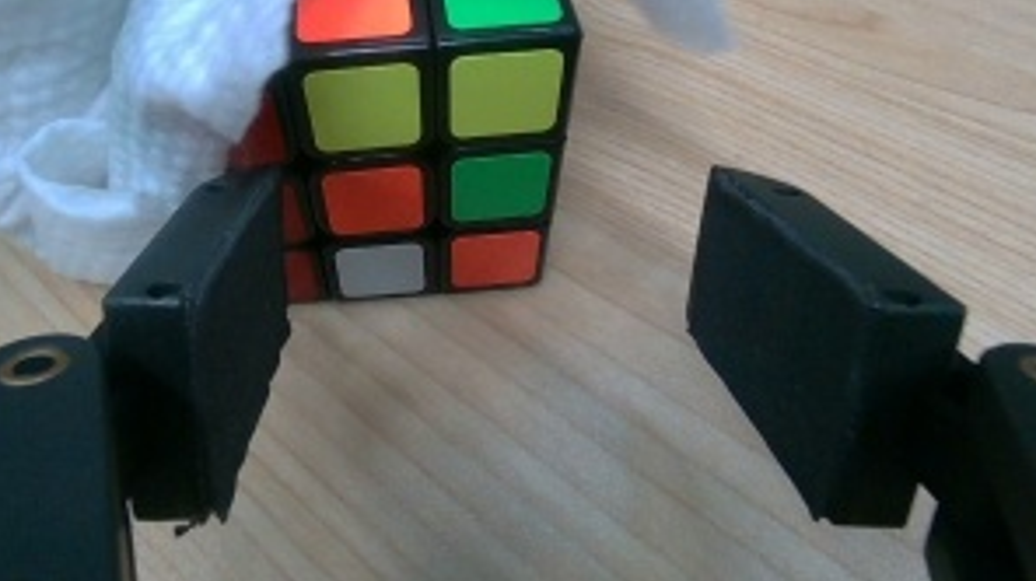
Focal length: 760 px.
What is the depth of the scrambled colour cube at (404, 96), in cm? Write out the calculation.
True size ≈ 3.4 cm
Endpoints: (278, 74), (567, 125)
Size in the image = √((567 - 278)² + (125 - 74)²) = 293 px
Depth = focal length · true size / size in the image = 760 · 3.4 / 293 = 8.8 cm
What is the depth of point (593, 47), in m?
0.177
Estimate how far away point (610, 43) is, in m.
0.178
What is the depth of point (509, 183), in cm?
9.7
